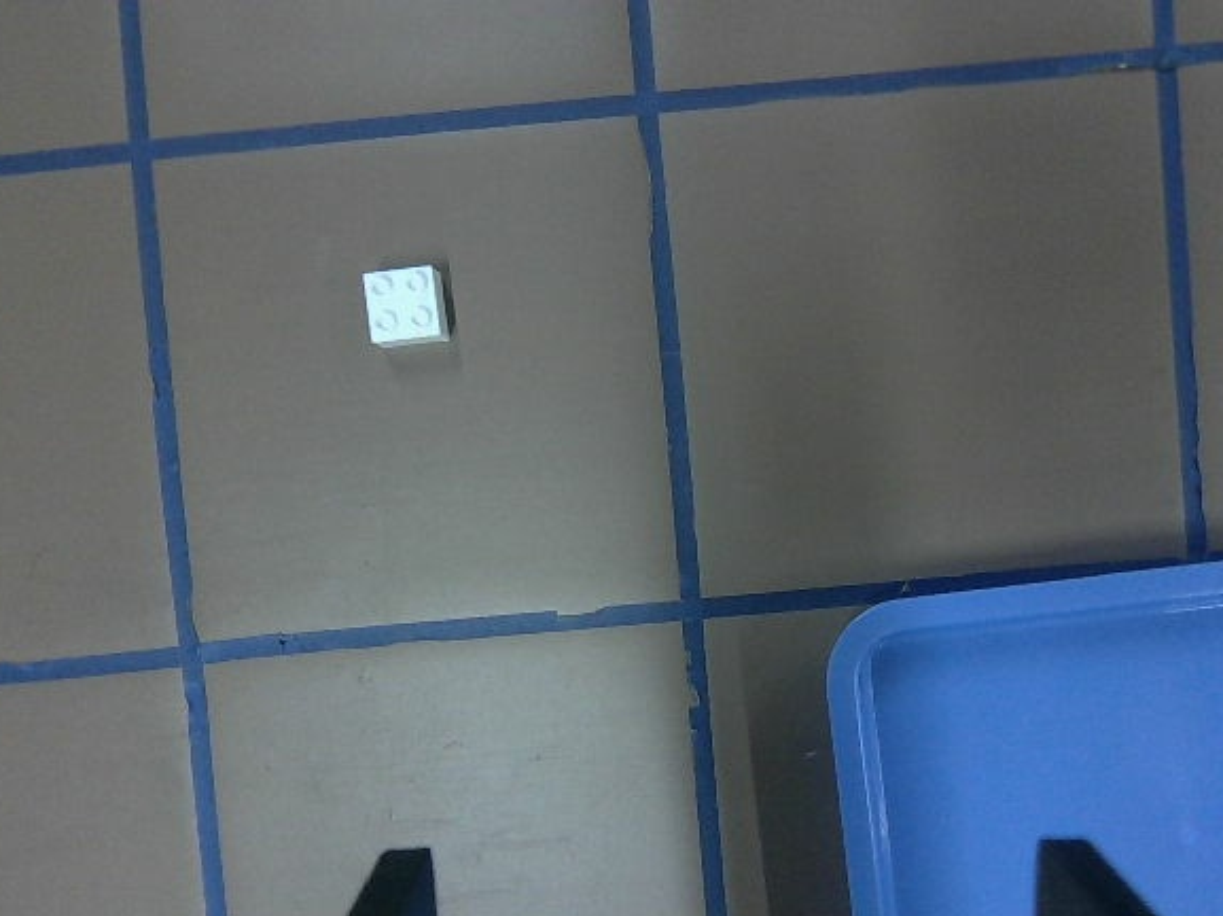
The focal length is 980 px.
Would a person carrying the blue tray near (1139, 711) over to the white block near (403, 297) have to move it toward the right or the left side of the photo?
Answer:
Left.
In the robot's view, is the white block near (403, 297) narrower than 1 inch?
Answer:
No.
To reach the blue tray near (1139, 711) in this image, which way should the white block near (403, 297) go vertically?
Answer:
Down.
